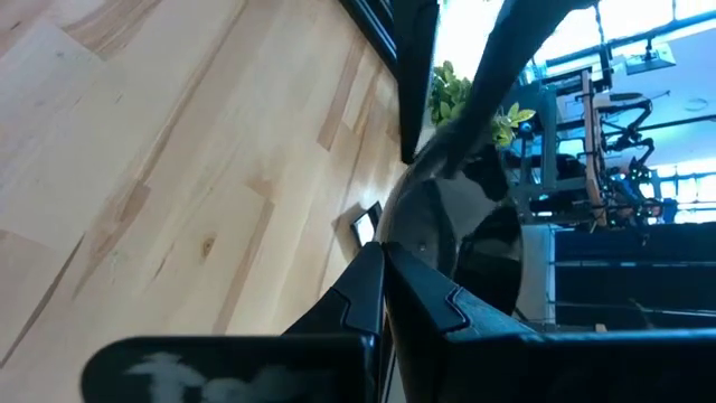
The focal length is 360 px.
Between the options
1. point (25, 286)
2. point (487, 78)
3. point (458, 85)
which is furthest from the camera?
point (458, 85)

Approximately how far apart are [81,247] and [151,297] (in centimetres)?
5.9

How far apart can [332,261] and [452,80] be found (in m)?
0.292

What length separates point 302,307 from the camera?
381 mm

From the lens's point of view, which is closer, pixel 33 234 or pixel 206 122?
pixel 33 234

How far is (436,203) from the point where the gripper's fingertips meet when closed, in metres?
0.038

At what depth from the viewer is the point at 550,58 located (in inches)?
158.72

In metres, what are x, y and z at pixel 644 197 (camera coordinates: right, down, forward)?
(2.633, -0.011, 3.278)

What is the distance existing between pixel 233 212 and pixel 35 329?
0.154 metres

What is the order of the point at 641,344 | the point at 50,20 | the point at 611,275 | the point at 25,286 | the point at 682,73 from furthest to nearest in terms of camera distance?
the point at 611,275
the point at 682,73
the point at 50,20
the point at 25,286
the point at 641,344

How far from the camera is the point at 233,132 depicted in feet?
1.104

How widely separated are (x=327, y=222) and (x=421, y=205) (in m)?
0.298

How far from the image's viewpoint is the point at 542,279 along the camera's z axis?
4.189 m

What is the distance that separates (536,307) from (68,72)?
452.1 centimetres

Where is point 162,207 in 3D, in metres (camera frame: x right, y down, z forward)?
(-0.149, 0.007, 0.281)

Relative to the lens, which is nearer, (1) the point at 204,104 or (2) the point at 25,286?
(2) the point at 25,286

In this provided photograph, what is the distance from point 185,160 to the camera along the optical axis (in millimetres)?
298

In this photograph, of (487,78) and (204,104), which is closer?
(487,78)

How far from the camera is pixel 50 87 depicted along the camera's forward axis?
233 mm

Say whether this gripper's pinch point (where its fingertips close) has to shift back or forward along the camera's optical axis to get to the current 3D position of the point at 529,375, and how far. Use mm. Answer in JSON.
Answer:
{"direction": "back", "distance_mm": 74}

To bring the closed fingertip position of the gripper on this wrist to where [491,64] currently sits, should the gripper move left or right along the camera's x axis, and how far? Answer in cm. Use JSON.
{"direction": "right", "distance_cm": 3.0}

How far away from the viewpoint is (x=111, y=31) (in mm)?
264

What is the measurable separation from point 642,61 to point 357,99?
4.287 m

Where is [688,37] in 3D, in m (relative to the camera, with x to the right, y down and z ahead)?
(3.168, -1.532, 3.435)

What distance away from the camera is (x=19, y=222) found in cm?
21.5

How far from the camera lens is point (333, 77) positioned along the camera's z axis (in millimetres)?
459

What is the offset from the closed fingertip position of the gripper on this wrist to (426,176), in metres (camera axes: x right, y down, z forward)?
(0.015, -0.027, 0.022)
